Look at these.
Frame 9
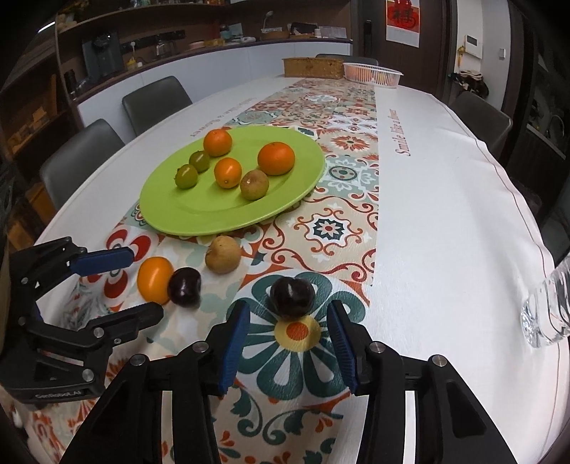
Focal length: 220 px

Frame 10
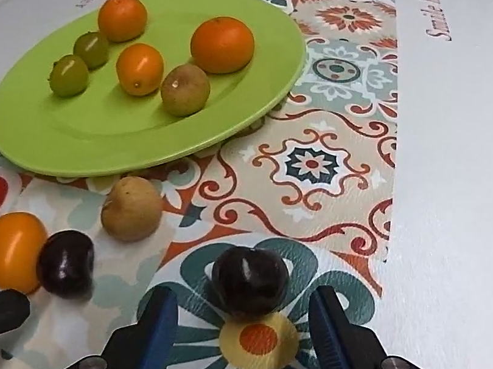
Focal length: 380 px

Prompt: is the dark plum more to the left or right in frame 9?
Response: Left

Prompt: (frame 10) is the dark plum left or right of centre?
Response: Left

